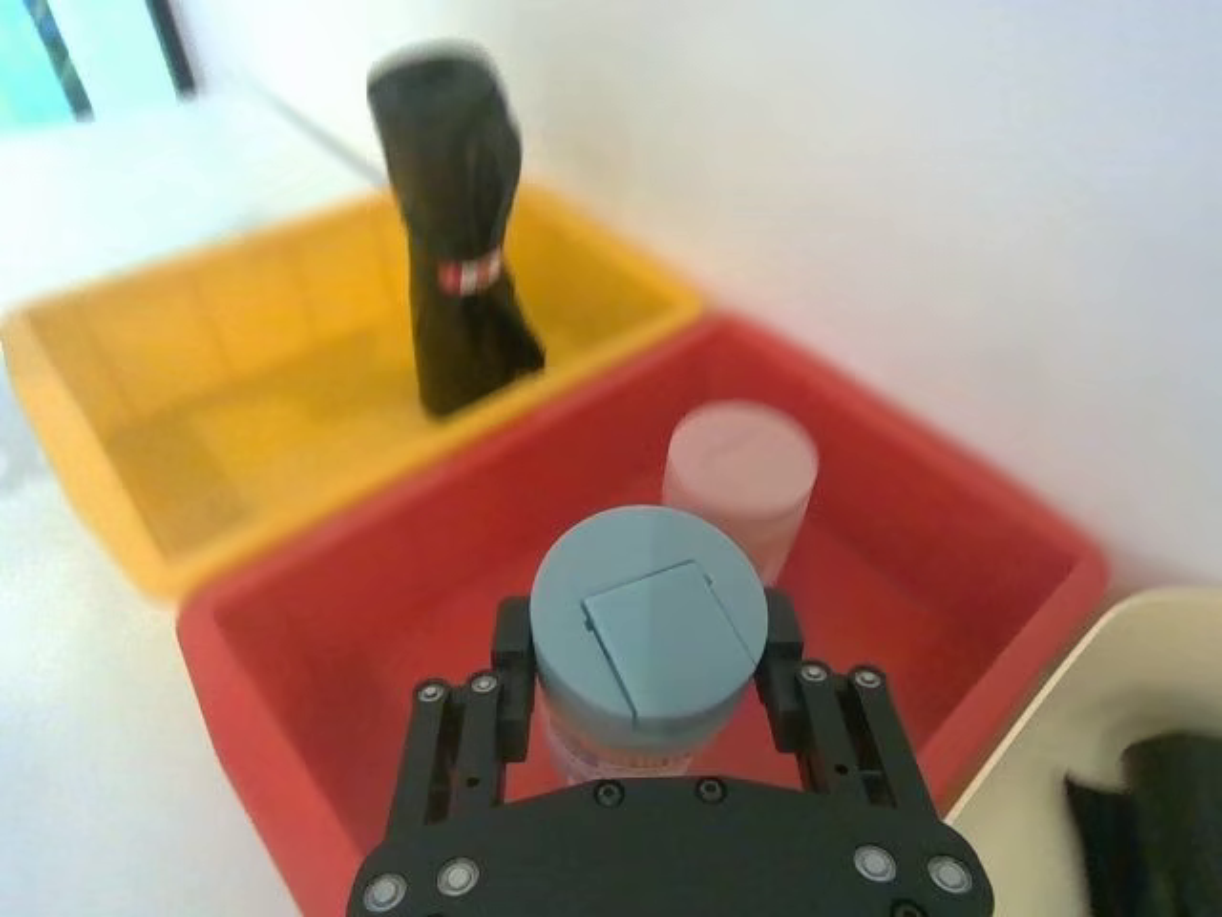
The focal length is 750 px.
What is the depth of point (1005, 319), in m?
0.250
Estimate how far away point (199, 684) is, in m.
0.199
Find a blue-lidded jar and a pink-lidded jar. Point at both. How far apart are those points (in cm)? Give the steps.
Blue-lidded jar: at (646, 619), depth ≈ 15.5 cm
Pink-lidded jar: at (739, 478), depth ≈ 23.9 cm
Difference across the image ≈ 4.3 cm
Depth difference = 23.9 - 15.5 = 8.4 cm
Total distance = √(difference across the image² + depth difference²) = √(4.3² + 8.4²) = 9.4 cm
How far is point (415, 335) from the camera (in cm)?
32.7
